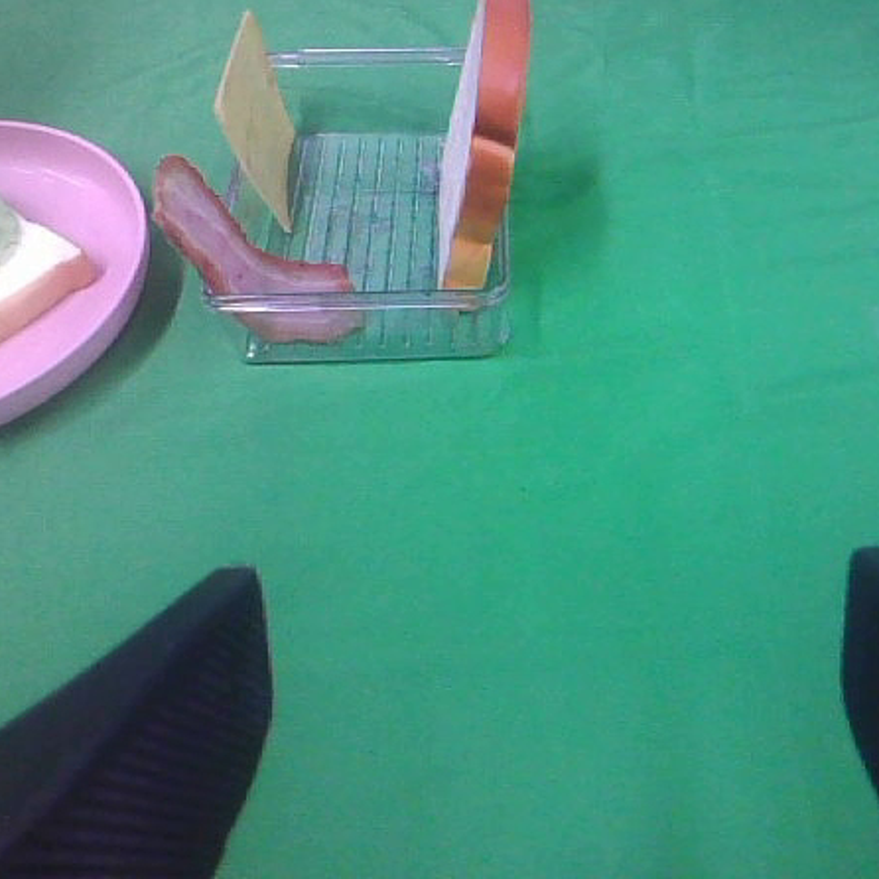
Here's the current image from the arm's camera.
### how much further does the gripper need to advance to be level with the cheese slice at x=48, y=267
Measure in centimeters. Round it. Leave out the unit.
36

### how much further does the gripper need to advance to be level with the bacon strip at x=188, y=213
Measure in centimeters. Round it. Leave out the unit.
32

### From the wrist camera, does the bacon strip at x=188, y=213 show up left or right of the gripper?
left

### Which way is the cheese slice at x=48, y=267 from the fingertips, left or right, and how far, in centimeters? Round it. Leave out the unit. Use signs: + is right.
-23

